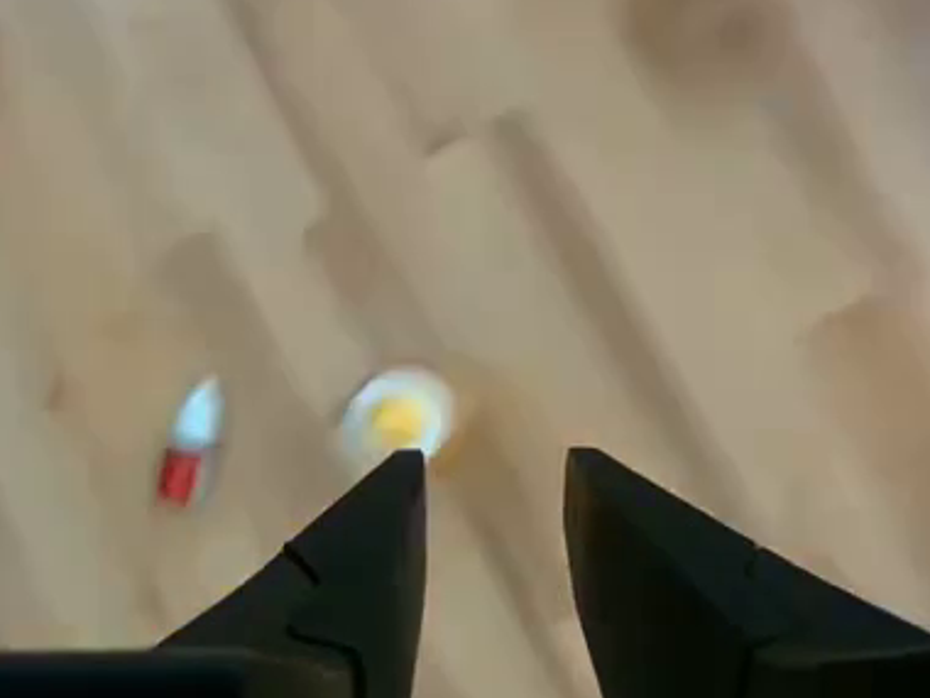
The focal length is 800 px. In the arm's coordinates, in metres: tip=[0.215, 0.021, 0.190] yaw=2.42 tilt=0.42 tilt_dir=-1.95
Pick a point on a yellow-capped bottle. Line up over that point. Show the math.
Yellow-capped bottle: at (395, 417)
Going straight down, the gripper lands at: (542, 424)
Offset right in the picture ~ -0.056 m
Offset up in the picture ~ 0.001 m
Picture right, in the arm's axes = (cos(yaw), sin(yaw)) = (cos(2.42), sin(2.42)) = (-0.751, 0.661)
Picture up, in the arm's axes = (-sin(yaw), cos(yaw)) = (-0.661, -0.751)
Move = offset right * picture right + offset up * picture up = -0.056 * (-0.751, 0.661) + 0.001 * (-0.661, -0.751) = (0.041, -0.038) m
New position = tip + move = (0.215, 0.021) + (0.041, -0.038) = (0.256, -0.017) m
Length of the move = sqrt(0.041**2 + (-0.038)**2) = 0.056 m
Already lined up (within 0.02 m)? 0.056 >= 0.02, so no
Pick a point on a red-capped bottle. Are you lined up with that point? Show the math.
Red-capped bottle: at (187, 439)
Going straight down, the gripper lands at: (542, 424)
Offset right in the picture ~ -0.134 m
Offset up in the picture ~ -0.007 m
Picture right, in the arm's axes = (cos(yaw), sin(yaw)) = (cos(2.42), sin(2.42)) = (-0.751, 0.661)
Picture up, in the arm's axes = (-sin(yaw), cos(yaw)) = (-0.661, -0.751)
Move = offset right * picture right + offset up * picture up = -0.134 * (-0.751, 0.661) + (-0.007) * (-0.661, -0.751) = (0.105, -0.083) m
New position = tip + move = (0.215, 0.021) + (0.105, -0.083) = (0.320, -0.062) m
Length of the move = sqrt(0.105**2 + (-0.083)**2) = 0.134 m
Lined up (within 0.02 m)? 0.134 >= 0.02, so no
